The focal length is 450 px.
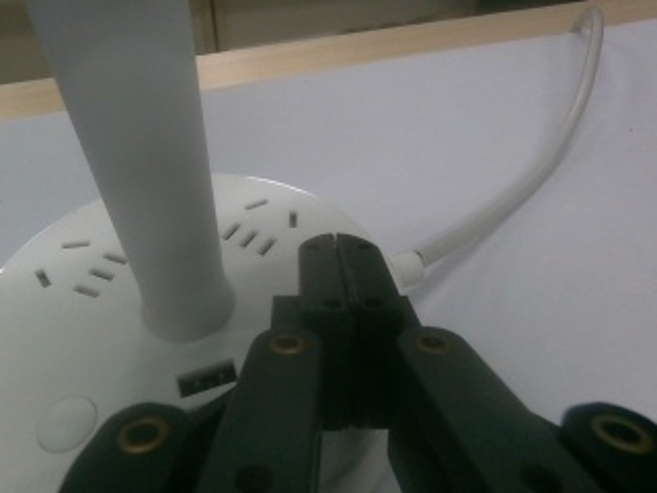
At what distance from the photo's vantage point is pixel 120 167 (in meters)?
0.07

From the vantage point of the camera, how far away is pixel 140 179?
76 millimetres

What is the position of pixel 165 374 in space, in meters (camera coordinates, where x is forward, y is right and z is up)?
(0.099, -0.037, -0.029)

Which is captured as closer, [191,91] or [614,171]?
[191,91]

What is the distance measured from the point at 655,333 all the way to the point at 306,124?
6.76 inches

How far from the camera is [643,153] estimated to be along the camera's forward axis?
0.767ft

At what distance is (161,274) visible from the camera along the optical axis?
0.306ft

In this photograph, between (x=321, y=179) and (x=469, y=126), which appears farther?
(x=469, y=126)

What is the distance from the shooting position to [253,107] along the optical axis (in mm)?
246

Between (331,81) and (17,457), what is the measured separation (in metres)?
0.25

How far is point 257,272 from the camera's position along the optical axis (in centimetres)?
12.3

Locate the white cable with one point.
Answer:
[514,196]

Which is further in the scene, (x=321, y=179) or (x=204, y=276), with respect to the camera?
(x=321, y=179)

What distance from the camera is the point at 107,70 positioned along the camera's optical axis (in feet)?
0.20

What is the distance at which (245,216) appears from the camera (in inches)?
5.46

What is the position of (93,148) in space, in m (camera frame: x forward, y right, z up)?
(0.072, -0.040, 0.017)

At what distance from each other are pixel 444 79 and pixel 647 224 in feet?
0.47

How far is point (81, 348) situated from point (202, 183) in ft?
0.17
